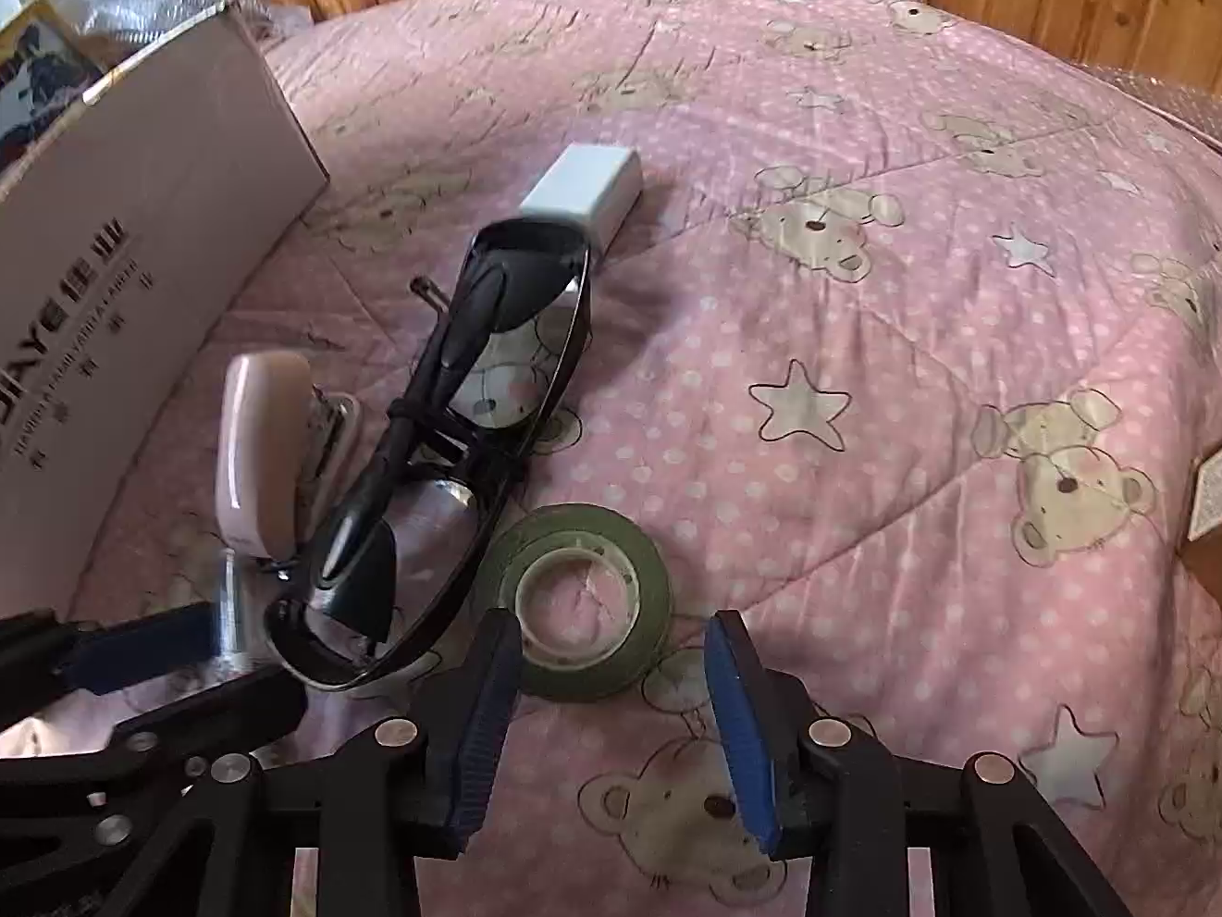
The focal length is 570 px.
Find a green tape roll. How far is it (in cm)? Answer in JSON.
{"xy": [552, 537], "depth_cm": 14.0}
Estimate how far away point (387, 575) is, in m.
0.127
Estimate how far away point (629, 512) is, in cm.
14.5
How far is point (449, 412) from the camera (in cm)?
14.5
